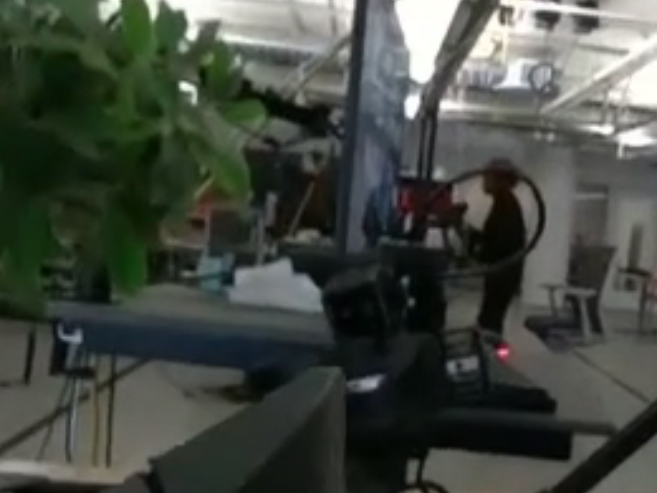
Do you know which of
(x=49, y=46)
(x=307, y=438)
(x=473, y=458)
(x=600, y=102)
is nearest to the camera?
(x=307, y=438)

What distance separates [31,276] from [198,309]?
831 millimetres

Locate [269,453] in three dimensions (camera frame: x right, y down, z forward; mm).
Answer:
(-5, 20, 81)

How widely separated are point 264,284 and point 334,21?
13.675 feet

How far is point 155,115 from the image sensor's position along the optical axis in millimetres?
421

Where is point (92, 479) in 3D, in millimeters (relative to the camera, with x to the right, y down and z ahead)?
(-233, 236, 875)

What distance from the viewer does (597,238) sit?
4825 mm

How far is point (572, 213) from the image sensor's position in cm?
487.4

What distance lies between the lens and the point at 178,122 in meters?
0.426

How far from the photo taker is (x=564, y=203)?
4.890m

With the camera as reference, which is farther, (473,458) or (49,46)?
(473,458)

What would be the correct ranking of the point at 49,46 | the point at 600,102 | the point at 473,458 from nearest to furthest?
the point at 49,46
the point at 473,458
the point at 600,102

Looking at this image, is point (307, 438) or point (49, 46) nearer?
point (307, 438)

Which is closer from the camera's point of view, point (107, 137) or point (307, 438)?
point (307, 438)

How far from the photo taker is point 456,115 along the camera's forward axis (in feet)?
16.775

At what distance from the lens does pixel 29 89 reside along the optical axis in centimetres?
39.4

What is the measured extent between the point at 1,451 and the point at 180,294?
79.81 inches

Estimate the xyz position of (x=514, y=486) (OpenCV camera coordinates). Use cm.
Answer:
(20.7, 26.8, 88.7)

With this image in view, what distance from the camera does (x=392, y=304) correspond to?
2.097 feet

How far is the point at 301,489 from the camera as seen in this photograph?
0.291 feet

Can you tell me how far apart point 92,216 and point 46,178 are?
28mm

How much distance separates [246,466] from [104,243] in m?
0.355

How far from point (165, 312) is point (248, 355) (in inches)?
6.04
